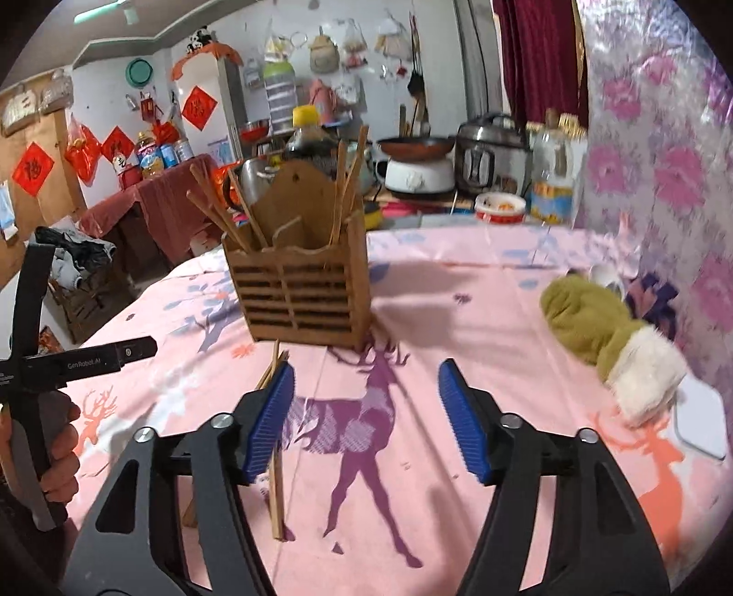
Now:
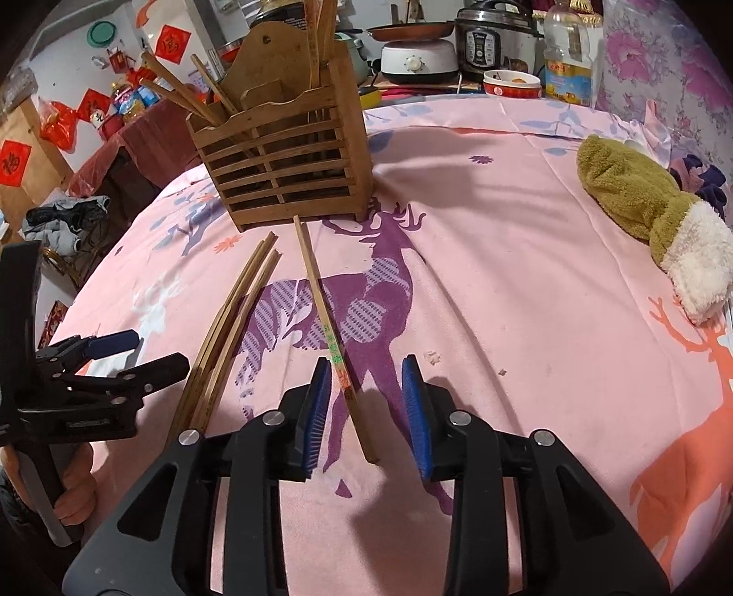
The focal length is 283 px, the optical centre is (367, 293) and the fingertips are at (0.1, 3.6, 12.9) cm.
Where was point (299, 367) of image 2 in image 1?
[307, 465]
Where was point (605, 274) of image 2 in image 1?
[551, 399]
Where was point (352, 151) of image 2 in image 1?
[357, 298]
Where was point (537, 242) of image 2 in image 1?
[496, 377]
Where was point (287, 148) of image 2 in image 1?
[305, 287]
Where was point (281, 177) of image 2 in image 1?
[297, 309]
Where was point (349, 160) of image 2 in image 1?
[354, 306]
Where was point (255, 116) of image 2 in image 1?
[283, 257]
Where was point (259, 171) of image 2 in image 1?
[279, 299]
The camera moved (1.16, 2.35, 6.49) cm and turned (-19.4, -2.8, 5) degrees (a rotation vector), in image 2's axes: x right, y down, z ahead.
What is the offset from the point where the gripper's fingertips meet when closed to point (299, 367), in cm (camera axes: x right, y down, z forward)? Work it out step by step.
In image 1: (307, 465)
Lens distortion: too large to triangulate
Depth ≈ 15.4 cm
Right of the camera ≈ -3.8 cm
Down from the camera ≈ 4.2 cm
From the fingertips = (right, down, depth) − fingertips = (-3.8, 4.2, 15.4) − (0.1, 3.6, 12.9) = (-3.9, 0.6, 2.5) cm
Between the fingers? no
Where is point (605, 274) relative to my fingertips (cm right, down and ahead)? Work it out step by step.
In image 1: (551, 399)
Lens distortion: too large to triangulate
Depth ≈ 14.4 cm
Right of the camera ≈ 16.7 cm
Down from the camera ≈ -1.3 cm
From the fingertips = (right, down, depth) − fingertips = (16.7, -1.3, 14.4) − (0.1, 3.6, 12.9) = (16.6, -4.9, 1.5) cm
Between the fingers? no
